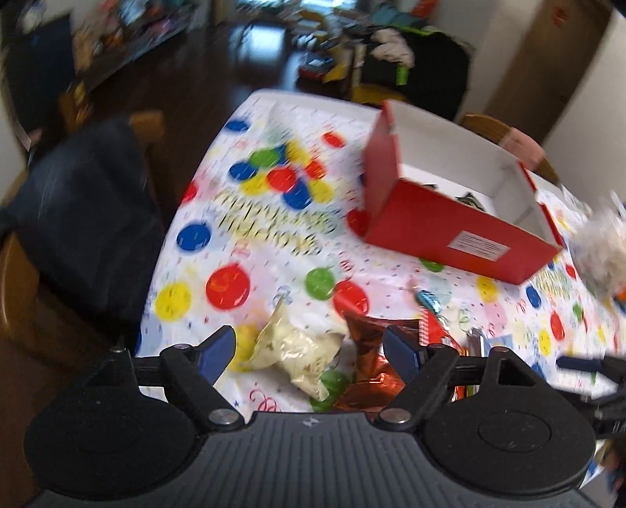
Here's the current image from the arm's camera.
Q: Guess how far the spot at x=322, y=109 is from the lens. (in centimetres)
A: The camera is 53.1 cm from the spot at x=322, y=109.
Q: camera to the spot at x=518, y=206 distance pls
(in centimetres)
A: It's 40.7 cm away.
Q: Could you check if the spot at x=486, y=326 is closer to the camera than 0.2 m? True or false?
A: False.
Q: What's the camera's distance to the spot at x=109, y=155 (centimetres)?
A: Looks like 35.0 cm.
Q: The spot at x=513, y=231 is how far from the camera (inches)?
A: 11.2 in from the camera.
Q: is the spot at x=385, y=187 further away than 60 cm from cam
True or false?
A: False.
